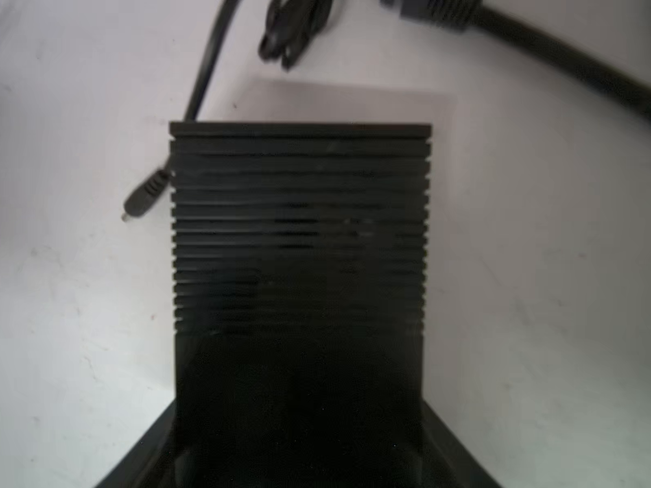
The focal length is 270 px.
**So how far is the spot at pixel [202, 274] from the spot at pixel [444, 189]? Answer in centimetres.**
8.2

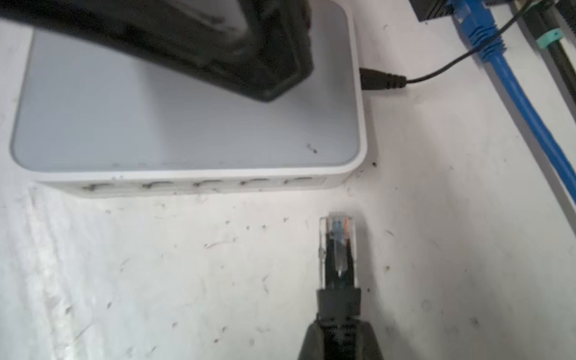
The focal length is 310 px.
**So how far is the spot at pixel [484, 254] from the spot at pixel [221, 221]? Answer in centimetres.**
10.8

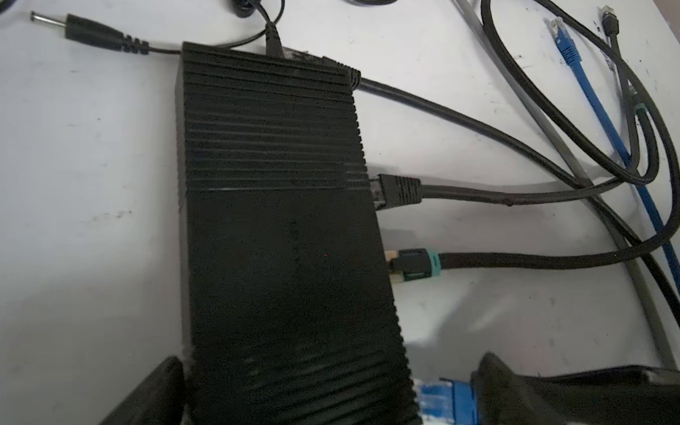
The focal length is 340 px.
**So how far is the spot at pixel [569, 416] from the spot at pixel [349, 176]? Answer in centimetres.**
10.2

